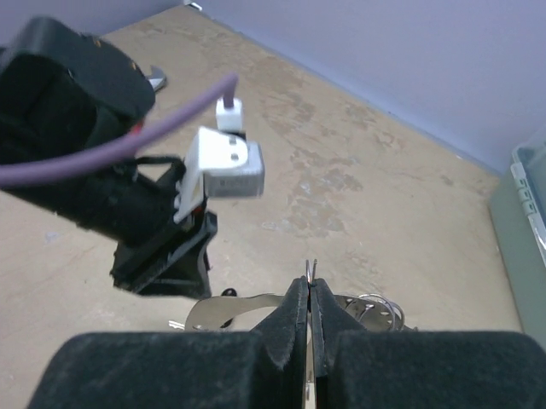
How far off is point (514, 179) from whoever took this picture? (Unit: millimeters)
459 millimeters, roughly.
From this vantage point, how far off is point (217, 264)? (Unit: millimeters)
Looks like 482 millimeters.
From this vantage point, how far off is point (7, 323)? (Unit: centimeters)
I'd say 43.2 centimeters.
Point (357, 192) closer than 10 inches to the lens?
no
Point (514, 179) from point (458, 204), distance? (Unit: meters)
Straight line: 0.107 meters.
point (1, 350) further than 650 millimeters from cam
no
